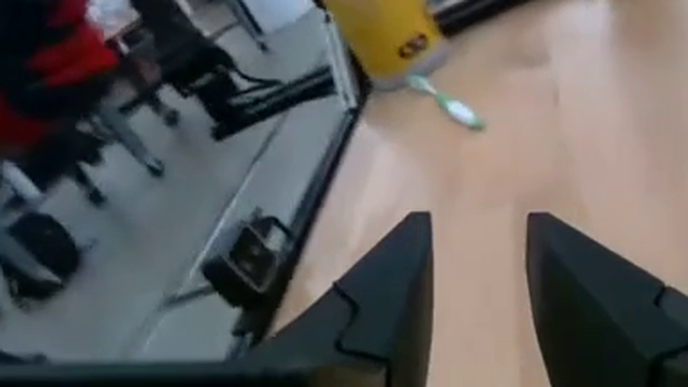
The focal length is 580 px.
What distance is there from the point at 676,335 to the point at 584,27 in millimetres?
562

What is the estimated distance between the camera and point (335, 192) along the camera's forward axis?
0.56m

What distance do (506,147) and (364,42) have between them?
0.29 metres

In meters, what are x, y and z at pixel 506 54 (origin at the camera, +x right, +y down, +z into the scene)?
(0.176, -0.151, 0.603)

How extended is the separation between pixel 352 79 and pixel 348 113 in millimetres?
54

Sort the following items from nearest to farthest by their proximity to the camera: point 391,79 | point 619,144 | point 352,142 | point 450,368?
point 450,368 < point 619,144 < point 352,142 < point 391,79

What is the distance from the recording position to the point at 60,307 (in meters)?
3.35

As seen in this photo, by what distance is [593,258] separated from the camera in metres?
0.08

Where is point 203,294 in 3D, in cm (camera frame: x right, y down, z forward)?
(-57.0, 41.3, 258.3)

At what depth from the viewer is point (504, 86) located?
21.42 inches

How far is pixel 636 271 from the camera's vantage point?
0.247 ft

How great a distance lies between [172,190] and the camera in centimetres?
400.7

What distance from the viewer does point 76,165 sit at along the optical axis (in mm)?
4330

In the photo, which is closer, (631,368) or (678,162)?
(631,368)

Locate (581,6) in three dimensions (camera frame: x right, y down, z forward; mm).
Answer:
(263, -207, 598)

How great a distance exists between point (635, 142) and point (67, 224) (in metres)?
4.23

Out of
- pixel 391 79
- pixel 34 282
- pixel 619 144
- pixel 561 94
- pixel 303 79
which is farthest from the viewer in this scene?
pixel 34 282

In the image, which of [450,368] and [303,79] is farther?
[303,79]

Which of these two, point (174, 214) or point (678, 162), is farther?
point (174, 214)

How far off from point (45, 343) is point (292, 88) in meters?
2.68

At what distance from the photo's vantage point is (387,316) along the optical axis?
68 millimetres

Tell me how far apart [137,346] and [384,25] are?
219.3 centimetres

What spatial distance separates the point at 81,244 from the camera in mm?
3884
